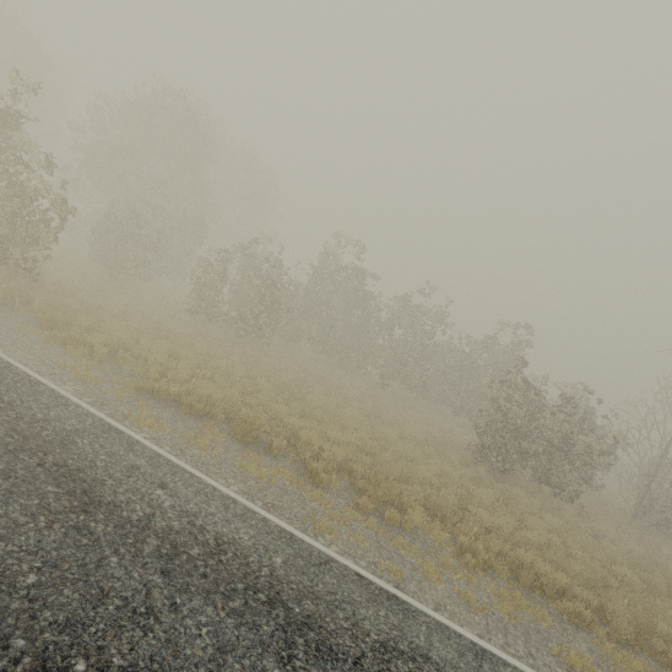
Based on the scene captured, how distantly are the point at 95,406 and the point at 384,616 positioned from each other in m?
6.13

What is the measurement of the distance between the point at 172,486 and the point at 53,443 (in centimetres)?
177

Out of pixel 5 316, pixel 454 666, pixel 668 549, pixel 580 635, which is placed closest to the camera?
pixel 454 666

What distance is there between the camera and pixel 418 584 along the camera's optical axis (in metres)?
6.63

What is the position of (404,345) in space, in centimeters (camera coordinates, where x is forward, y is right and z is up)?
(2294, 393, -54)

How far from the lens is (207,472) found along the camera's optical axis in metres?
6.94

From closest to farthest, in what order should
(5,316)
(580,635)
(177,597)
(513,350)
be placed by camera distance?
(177,597)
(580,635)
(5,316)
(513,350)

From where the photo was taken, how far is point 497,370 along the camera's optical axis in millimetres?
24359

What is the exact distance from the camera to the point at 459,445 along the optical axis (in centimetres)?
1788

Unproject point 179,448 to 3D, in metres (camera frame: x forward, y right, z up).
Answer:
(7.35, -2.97, -2.13)

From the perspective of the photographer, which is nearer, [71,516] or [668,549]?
[71,516]

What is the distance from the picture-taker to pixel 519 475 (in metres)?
17.5

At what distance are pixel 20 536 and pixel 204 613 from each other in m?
1.99

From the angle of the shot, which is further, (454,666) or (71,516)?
(454,666)

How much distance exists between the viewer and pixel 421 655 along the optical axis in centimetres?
482

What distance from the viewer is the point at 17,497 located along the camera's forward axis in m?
4.26

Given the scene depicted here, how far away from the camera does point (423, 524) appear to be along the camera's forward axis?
885cm

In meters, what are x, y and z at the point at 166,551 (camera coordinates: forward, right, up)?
(4.51, -1.98, -2.50)

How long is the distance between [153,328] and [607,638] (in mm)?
15322

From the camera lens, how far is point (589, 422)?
20.2 m
